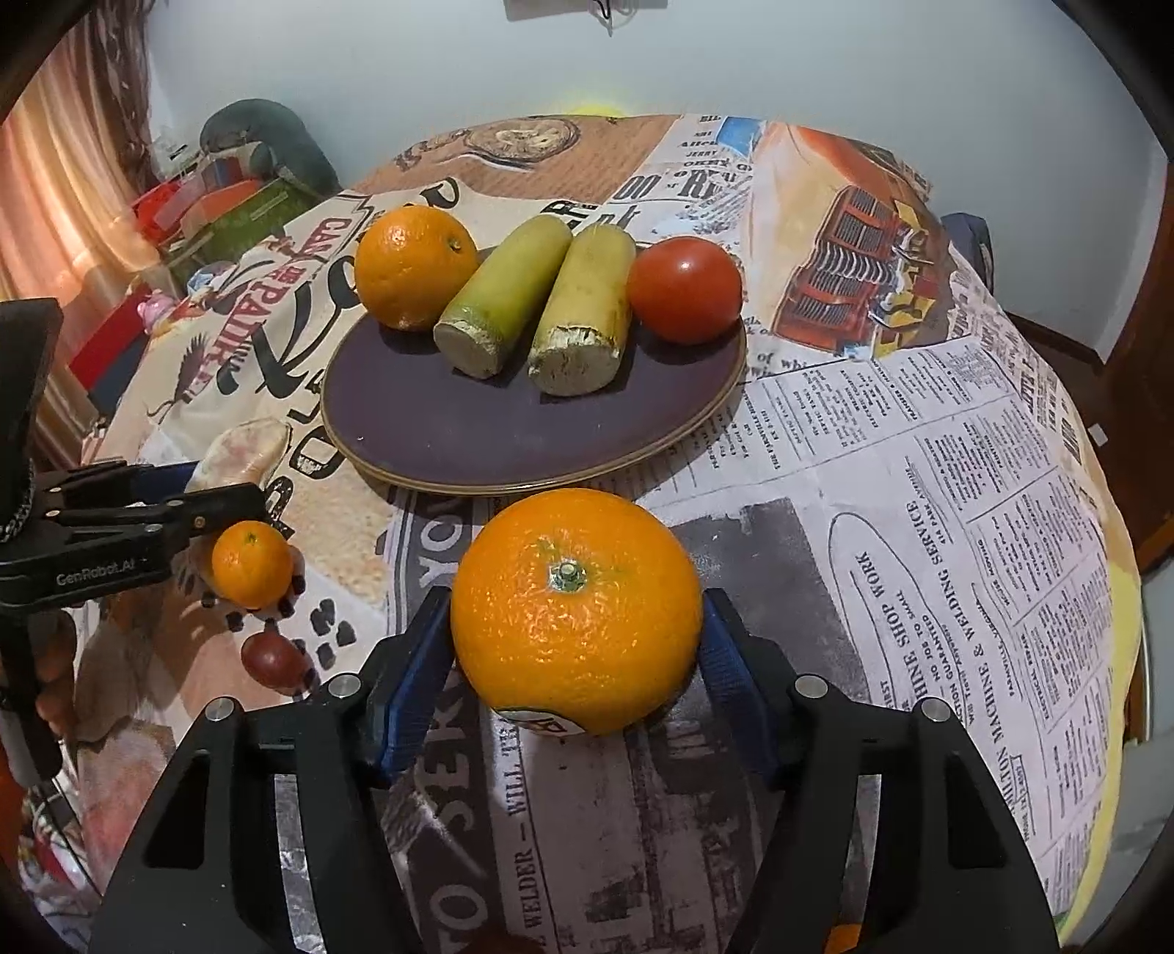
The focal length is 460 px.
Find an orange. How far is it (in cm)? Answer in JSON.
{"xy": [577, 594], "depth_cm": 9.2}
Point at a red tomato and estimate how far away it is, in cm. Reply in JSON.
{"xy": [682, 282], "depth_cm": 16.0}
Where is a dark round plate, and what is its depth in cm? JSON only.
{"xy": [409, 419], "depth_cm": 18.1}
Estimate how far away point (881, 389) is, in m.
0.165
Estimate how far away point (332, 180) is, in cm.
109.8
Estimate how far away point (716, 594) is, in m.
0.108
